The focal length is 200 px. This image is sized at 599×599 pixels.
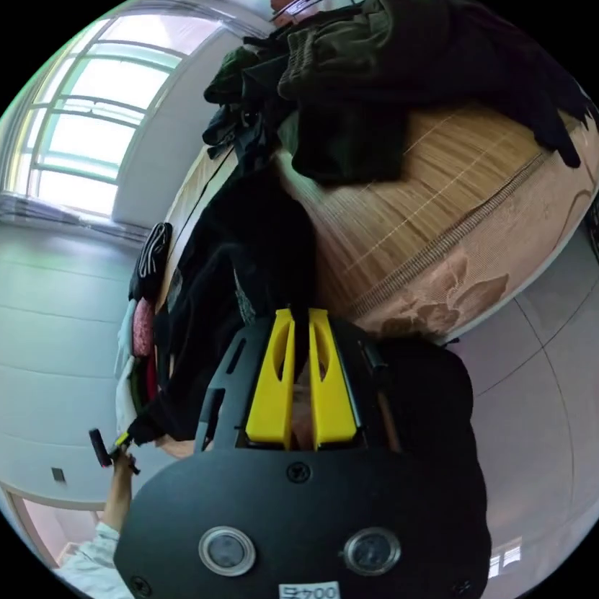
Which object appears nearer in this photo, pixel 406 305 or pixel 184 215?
pixel 406 305

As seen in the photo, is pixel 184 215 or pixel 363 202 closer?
pixel 363 202

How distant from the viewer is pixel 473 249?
6.07 inches

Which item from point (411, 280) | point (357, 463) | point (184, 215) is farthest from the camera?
point (184, 215)

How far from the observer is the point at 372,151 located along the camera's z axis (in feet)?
0.675

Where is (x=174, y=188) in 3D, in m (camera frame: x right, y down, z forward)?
(-1.549, -1.419, 2.062)

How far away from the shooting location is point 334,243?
25.1cm

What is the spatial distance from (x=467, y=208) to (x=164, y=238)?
1.391 metres

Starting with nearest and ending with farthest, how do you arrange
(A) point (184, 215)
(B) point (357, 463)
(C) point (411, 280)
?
(B) point (357, 463) < (C) point (411, 280) < (A) point (184, 215)

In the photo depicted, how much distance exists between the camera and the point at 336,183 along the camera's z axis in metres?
0.269

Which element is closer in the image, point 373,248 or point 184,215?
point 373,248

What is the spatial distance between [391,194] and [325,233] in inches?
3.87

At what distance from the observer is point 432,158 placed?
17.4 cm

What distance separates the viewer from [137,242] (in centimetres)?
230.5

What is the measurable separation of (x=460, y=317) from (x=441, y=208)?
5.68 inches

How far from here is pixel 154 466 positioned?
1146mm

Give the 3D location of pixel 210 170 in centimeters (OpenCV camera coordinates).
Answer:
(-43.4, -63.7, 83.0)

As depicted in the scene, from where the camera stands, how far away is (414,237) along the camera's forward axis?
0.181 meters

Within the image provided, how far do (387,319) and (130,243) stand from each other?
10.987ft

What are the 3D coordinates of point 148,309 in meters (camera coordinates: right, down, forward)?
(-0.955, 0.040, 1.068)

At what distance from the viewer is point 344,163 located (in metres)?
0.235

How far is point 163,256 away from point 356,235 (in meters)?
1.202

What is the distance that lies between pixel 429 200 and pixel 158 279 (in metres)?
1.261
